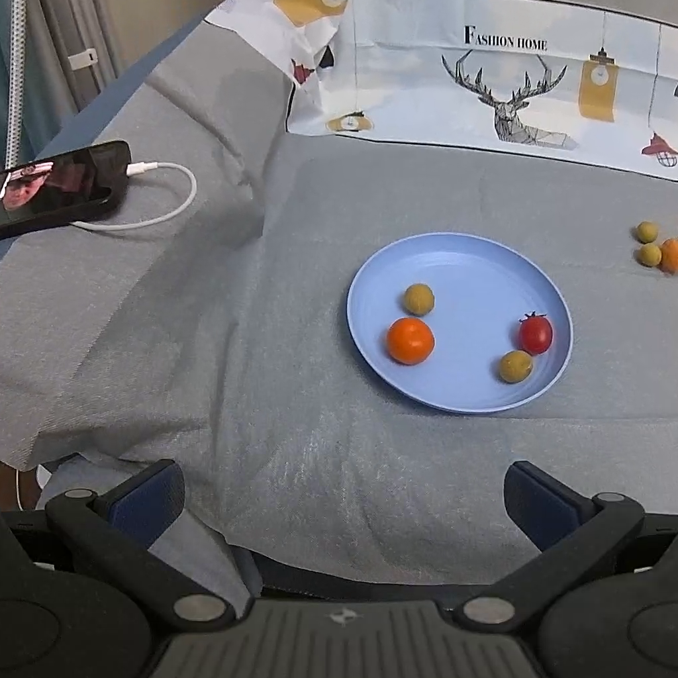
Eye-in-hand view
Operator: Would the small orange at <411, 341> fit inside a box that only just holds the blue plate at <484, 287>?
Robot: Yes
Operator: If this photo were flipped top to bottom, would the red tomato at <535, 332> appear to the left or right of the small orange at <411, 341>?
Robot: Right
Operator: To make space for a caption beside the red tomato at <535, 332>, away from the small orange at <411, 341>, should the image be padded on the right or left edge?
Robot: Right
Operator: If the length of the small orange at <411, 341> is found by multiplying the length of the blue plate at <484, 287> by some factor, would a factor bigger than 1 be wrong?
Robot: Yes
